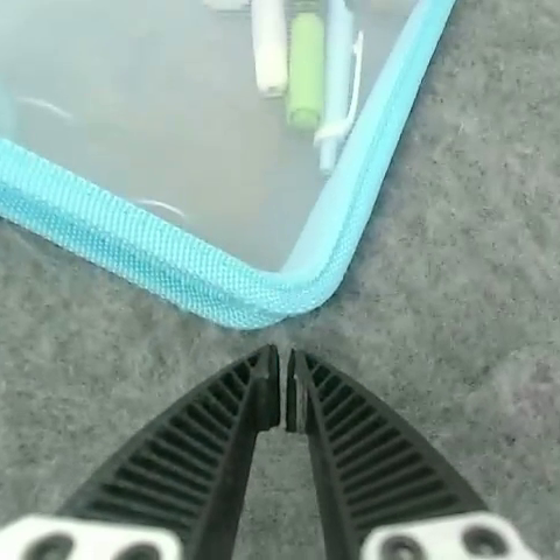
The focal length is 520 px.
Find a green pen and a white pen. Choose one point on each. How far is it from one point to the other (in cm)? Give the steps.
Green pen: pixel (306, 67), depth ≈ 19.1 cm
White pen: pixel (268, 46), depth ≈ 18.9 cm
Offset across the image ≈ 1.5 cm
Depth offset = 19.1 - 18.9 = 0.2 cm
Straight-line distance = √(offset across the image² + depth offset²) = √(1.5² + 0.2²) = 1.5 cm
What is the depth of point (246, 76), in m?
0.185
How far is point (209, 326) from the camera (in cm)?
15.7
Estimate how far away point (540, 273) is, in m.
0.191
